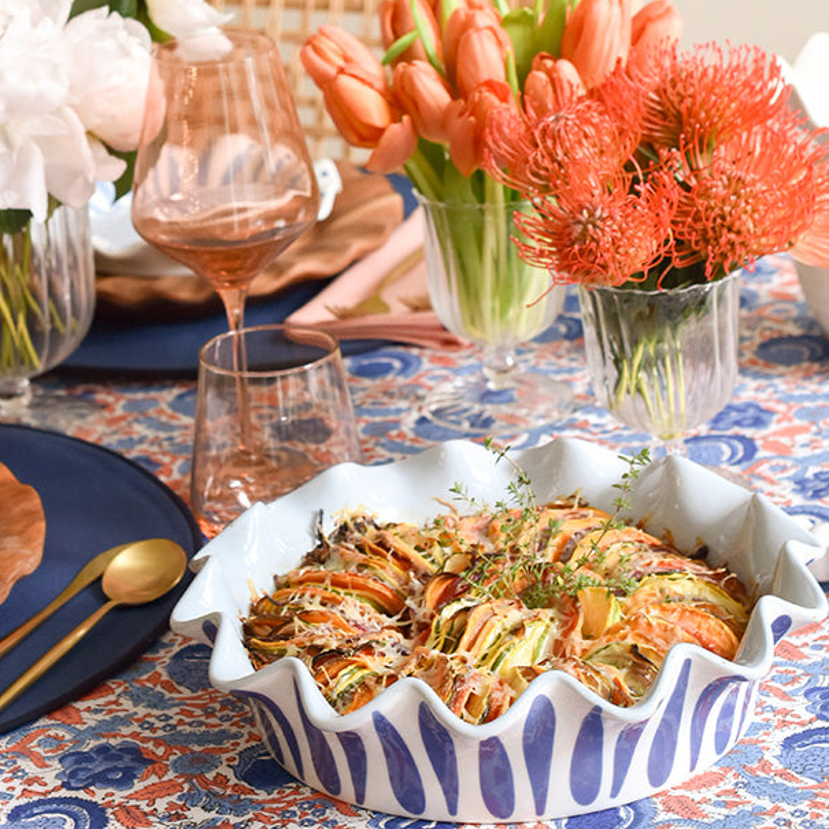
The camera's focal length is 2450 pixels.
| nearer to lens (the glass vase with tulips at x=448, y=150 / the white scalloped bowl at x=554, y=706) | white scalloped bowl |
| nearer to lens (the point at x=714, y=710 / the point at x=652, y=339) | point at x=714, y=710 |
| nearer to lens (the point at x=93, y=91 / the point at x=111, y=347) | point at x=93, y=91 |
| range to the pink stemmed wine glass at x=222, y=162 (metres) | 1.35 |
